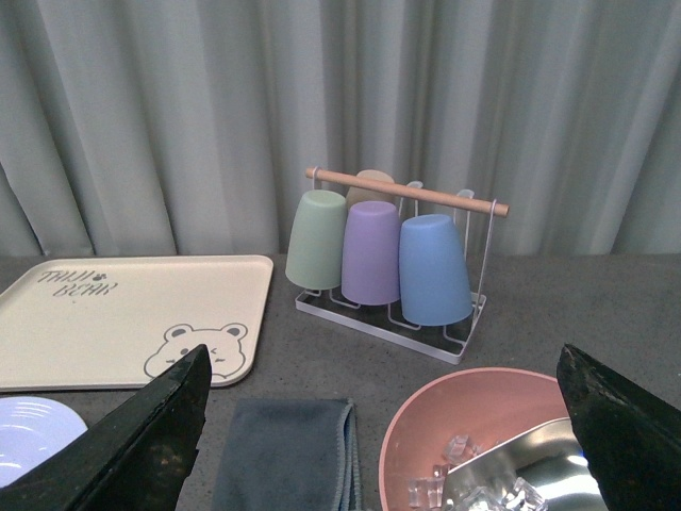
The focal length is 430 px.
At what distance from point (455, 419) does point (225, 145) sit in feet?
1.566

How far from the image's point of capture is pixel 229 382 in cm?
46.4

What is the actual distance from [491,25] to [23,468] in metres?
0.714

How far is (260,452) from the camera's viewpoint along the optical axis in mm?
379

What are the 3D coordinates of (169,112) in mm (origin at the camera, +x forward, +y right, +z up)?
(602, -245, 212)

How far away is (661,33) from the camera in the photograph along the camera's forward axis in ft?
1.791

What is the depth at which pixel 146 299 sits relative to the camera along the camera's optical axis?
2.000 feet

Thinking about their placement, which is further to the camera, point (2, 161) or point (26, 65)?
point (2, 161)

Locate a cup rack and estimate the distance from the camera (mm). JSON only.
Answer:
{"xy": [402, 338], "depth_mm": 510}

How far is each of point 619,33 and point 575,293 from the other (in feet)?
1.169

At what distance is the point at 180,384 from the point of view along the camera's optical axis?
0.082m

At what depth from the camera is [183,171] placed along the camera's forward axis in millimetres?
645

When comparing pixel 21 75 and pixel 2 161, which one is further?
pixel 2 161

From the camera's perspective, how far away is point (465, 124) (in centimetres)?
61.2

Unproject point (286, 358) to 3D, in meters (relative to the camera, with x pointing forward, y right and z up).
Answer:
(0.500, -0.064, -0.115)

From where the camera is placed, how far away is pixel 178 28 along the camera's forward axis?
53.2 centimetres

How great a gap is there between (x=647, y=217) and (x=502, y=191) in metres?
0.241

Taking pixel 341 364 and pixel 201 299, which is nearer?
pixel 341 364

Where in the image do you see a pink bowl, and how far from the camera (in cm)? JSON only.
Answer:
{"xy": [468, 425], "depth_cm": 34.9}
